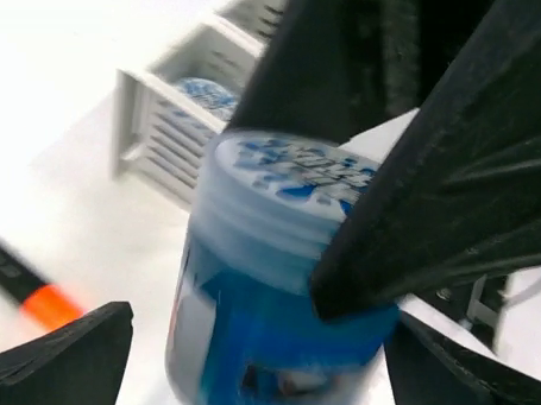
Is the orange marker near (42, 302) further left than the gripper is? Yes or no?
yes
Tell me which way, left or right, the TCP should go for the white organizer near (163, 131).
left
What is the projected distance from the fingertips to the white organizer near (163, 131) along the approach direction? Give it in centimeters. A rough figure will do.
22 centimeters
I'd like the distance from the camera to the orange marker near (42, 302). Give it in centimeters. A rough figure will do.
33 centimeters
